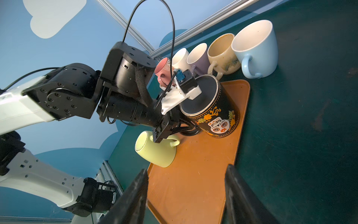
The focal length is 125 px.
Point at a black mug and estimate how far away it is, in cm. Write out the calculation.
Location: (217, 116)
Opposite edges: (198, 125), (226, 91)
Apparent span = √((226 − 198)² + (125 − 91)²) = 44 px
Real span ≈ 8.8 cm
Distance = focal length × real span ÷ apparent span = 125 × 8.8 ÷ 44 = 25.0 cm
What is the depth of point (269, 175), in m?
0.22
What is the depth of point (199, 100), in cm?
25.8
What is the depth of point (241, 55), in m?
0.28
